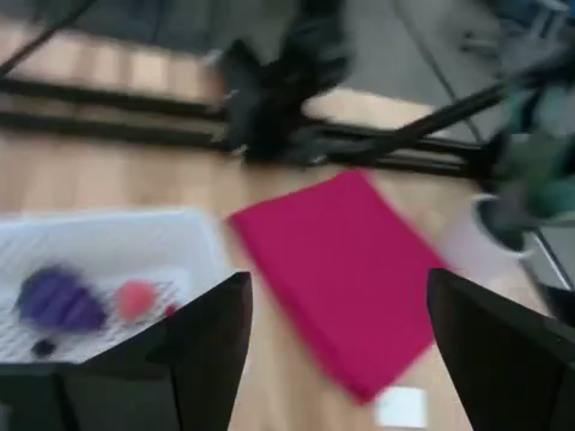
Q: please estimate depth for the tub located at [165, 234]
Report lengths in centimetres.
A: Around 33.2 centimetres.
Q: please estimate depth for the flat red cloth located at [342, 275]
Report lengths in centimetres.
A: Around 42.7 centimetres.
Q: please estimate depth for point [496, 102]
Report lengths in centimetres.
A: Around 49.0 centimetres.
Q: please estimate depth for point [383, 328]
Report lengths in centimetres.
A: Around 40.4 centimetres.
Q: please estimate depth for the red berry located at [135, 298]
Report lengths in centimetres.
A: Around 32.5 centimetres.
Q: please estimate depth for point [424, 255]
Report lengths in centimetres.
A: Around 48.7 centimetres.
